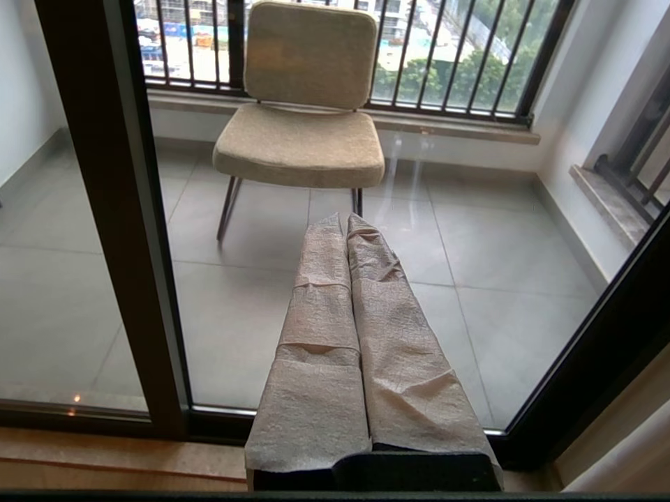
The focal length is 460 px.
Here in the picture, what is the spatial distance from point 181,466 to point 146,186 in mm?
729

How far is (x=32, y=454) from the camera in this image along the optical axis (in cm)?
100.8

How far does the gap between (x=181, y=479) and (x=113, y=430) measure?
20.6 centimetres

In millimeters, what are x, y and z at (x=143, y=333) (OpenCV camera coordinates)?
(-366, 158, 850)

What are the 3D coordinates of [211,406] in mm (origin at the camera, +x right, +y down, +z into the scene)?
(-314, 395, 1134)

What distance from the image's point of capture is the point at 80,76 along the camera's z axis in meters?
0.553

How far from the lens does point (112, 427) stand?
1.059m

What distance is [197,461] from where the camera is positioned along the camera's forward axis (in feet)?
3.559

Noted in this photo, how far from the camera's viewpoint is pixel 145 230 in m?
0.703

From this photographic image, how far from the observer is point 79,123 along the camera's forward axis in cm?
59.0

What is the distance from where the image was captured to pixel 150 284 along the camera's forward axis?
0.773 metres

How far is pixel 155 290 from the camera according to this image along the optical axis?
2.567 feet

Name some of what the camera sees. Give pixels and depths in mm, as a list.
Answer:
- stone sill (31, 447): 1019 mm

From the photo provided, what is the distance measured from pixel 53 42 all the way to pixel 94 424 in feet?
2.891

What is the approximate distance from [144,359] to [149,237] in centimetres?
31.0
